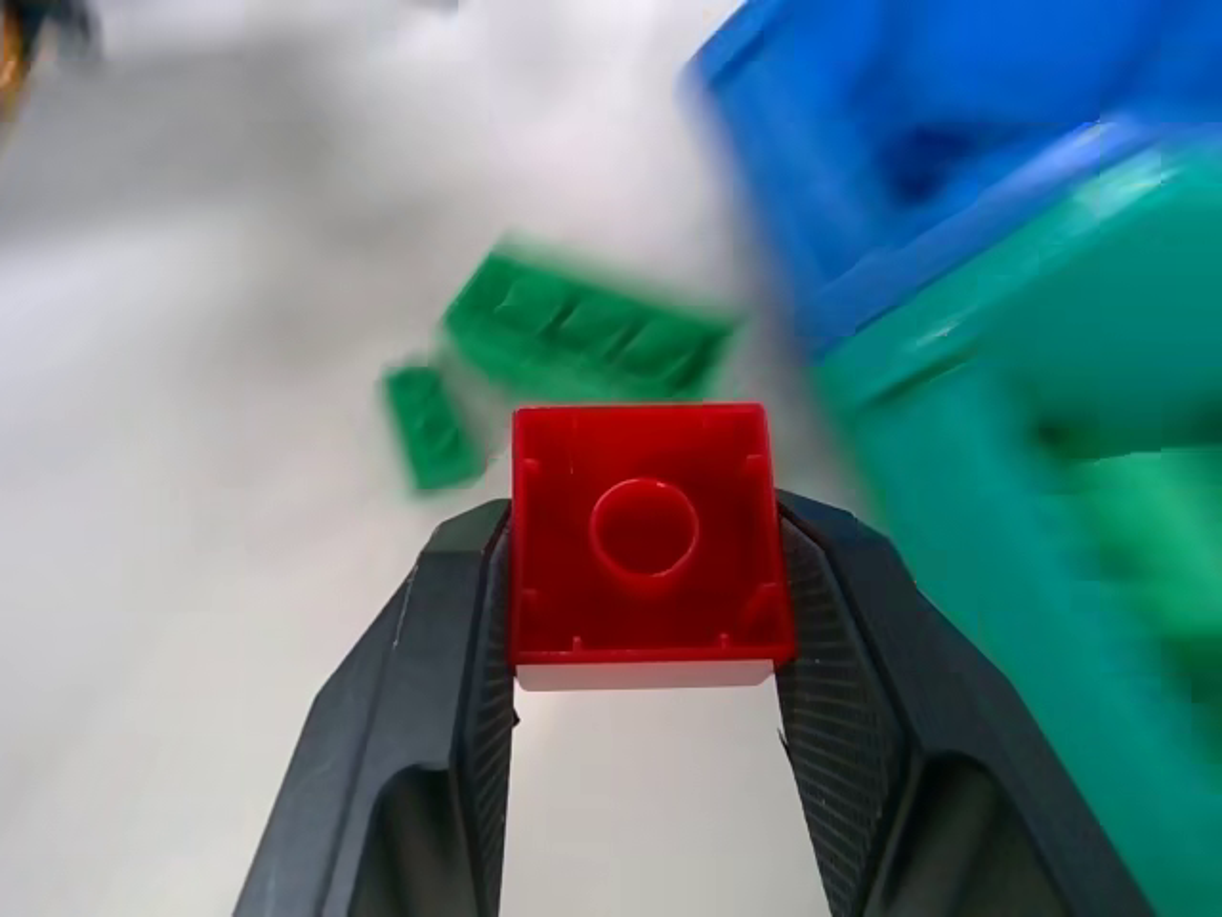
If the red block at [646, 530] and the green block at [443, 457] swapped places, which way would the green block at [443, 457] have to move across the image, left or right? Right.
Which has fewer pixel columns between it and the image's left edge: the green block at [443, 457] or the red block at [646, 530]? The green block.
